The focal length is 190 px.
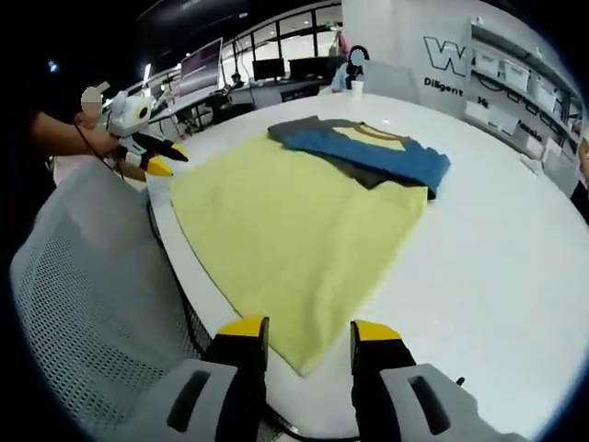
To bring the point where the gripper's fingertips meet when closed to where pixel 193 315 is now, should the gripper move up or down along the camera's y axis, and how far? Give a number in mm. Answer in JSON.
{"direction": "down", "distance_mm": 23}

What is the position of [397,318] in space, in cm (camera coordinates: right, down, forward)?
(6.8, 6.5, 12.2)

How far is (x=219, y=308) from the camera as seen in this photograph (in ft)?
0.457

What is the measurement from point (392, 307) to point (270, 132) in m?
0.391

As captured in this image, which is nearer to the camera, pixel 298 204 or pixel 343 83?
pixel 298 204

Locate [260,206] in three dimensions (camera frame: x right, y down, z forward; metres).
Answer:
(-0.051, -0.027, 0.220)

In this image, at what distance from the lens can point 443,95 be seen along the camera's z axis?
1.495 meters

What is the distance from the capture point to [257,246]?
0.180 metres

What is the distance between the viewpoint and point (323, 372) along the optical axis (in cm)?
10.2

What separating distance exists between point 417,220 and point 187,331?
254 mm

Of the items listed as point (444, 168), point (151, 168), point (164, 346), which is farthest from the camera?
point (444, 168)

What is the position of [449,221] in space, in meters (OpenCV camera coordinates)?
(0.170, -0.010, 0.183)

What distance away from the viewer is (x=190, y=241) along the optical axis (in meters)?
0.193

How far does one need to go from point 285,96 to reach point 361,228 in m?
2.291

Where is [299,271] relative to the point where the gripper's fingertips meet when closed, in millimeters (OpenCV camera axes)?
(-16, -22, 30)

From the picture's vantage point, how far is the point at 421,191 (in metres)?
0.204

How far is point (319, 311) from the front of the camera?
0.131 meters

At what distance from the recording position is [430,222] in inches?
7.26

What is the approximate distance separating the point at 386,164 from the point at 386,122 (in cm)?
31.3

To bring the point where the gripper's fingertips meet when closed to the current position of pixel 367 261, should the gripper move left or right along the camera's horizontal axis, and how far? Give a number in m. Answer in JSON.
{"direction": "right", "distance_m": 0.042}

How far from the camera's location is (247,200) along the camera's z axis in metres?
0.230

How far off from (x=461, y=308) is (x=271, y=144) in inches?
15.21

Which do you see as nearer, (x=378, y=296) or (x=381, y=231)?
(x=378, y=296)

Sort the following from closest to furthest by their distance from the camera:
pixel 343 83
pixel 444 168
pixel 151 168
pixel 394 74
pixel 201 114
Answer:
1. pixel 151 168
2. pixel 444 168
3. pixel 394 74
4. pixel 343 83
5. pixel 201 114

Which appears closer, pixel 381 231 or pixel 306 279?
pixel 306 279

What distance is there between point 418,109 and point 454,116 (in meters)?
1.795

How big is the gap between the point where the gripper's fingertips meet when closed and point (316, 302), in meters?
0.009
